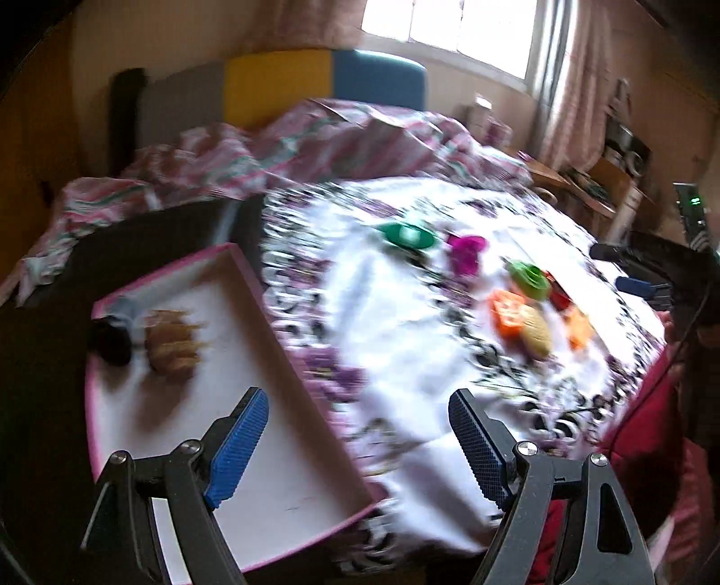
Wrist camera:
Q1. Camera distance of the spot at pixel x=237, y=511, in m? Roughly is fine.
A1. 0.14 metres.

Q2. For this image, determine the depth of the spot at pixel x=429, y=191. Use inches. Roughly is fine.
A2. 20 inches.

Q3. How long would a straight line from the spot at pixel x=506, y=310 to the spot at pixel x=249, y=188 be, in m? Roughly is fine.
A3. 0.58 metres.

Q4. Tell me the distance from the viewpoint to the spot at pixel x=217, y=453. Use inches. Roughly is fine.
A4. 3 inches.

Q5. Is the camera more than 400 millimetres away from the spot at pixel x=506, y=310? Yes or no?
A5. No.

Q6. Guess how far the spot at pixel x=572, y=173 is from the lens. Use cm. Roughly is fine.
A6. 116 centimetres.

